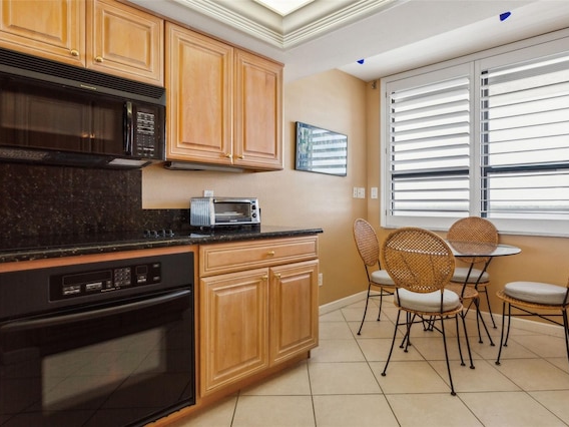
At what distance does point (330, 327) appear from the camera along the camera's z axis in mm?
3017

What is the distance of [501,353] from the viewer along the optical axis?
244cm

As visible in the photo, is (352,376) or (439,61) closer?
(352,376)

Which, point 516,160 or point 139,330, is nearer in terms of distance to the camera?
point 139,330

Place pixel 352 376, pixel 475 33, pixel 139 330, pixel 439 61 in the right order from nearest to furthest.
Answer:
pixel 139 330 < pixel 352 376 < pixel 475 33 < pixel 439 61

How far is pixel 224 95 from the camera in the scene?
2186mm

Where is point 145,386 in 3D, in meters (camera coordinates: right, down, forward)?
(-0.63, 0.79, 1.58)

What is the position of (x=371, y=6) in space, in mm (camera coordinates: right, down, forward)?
(473, -1127, 1831)

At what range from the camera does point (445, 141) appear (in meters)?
3.37

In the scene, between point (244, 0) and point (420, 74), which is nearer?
point (244, 0)

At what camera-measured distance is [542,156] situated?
9.14 feet

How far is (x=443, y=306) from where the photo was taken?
6.65 feet

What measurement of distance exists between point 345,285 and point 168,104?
8.31 ft

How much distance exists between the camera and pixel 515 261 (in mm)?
2951

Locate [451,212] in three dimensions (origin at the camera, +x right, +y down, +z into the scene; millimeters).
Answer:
(1679, -6, 3350)

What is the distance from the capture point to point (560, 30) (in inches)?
107

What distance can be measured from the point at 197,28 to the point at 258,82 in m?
0.51

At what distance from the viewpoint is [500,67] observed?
9.90ft

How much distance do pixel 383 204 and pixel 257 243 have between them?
228 cm

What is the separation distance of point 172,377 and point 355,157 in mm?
2912

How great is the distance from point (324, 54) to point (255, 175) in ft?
3.40

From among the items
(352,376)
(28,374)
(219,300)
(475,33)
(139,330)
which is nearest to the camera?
(28,374)

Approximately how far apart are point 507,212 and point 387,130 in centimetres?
150
